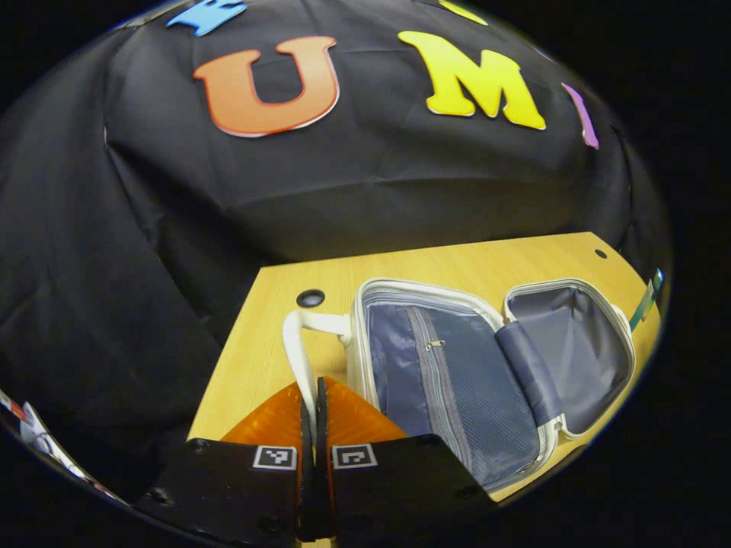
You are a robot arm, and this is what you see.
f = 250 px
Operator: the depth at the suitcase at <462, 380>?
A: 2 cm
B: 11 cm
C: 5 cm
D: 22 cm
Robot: D
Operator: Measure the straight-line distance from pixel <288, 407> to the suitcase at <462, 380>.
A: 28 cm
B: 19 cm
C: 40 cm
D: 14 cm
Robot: B
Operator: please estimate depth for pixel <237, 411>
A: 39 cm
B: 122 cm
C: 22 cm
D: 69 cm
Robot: C
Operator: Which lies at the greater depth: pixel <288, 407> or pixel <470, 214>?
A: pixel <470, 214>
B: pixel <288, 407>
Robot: A
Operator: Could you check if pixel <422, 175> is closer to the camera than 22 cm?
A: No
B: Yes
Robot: A
